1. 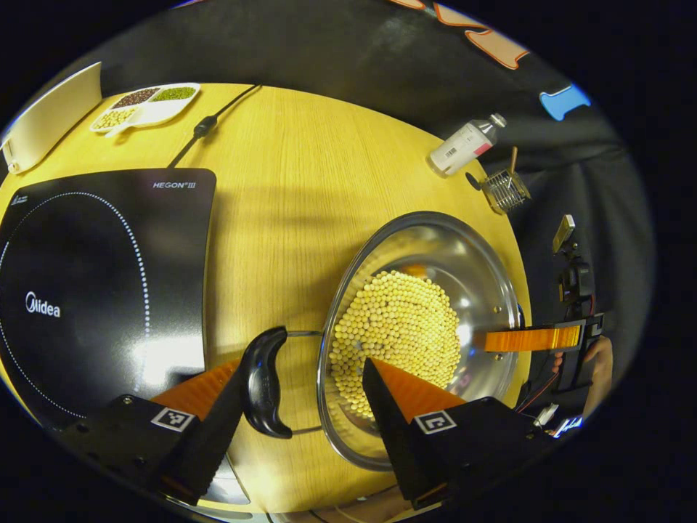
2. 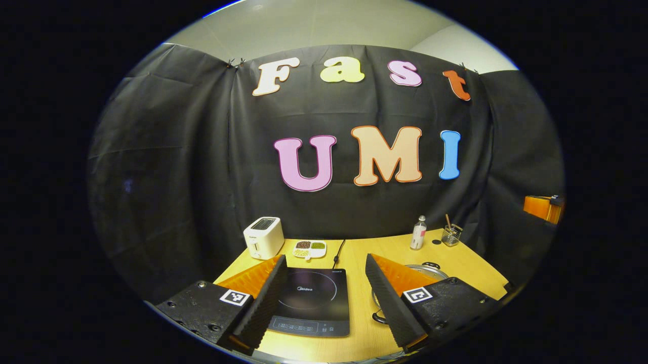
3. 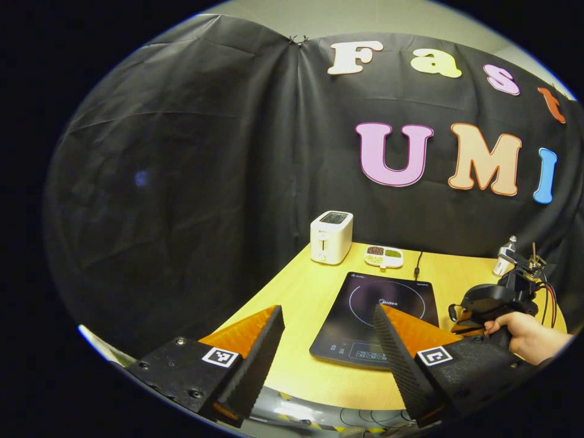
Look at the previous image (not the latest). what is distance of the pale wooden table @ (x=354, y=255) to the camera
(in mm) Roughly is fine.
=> The depth of the pale wooden table @ (x=354, y=255) is 642 mm.
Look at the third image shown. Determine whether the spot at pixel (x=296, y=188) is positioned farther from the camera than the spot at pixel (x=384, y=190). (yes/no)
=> Yes.
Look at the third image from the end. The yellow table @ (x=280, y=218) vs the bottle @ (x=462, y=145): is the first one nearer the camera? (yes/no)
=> Yes.
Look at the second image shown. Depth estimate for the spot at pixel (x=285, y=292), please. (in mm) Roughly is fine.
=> Along the camera's viewing axis, the spot at pixel (x=285, y=292) is 379 mm out.
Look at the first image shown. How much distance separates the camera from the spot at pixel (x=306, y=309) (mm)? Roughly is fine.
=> From the lens, the spot at pixel (x=306, y=309) is about 196 mm away.
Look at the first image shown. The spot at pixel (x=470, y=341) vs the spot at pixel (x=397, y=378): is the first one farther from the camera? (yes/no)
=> Yes.
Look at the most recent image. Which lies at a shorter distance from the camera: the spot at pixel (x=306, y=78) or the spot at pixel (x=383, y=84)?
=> Of the spot at pixel (x=306, y=78) and the spot at pixel (x=383, y=84), the lower depth value goes to the spot at pixel (x=383, y=84).
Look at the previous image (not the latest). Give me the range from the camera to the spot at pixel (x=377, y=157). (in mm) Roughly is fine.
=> The photo places the spot at pixel (x=377, y=157) at a depth of 681 mm.
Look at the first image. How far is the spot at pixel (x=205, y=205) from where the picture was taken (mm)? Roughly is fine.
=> The depth of the spot at pixel (x=205, y=205) is 140 mm.
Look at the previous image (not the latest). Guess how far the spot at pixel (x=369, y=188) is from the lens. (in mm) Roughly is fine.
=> The spot at pixel (x=369, y=188) lies at roughly 738 mm from the camera.
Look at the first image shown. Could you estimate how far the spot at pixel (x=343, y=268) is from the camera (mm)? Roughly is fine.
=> The estimated depth of the spot at pixel (x=343, y=268) from the camera is 227 mm.
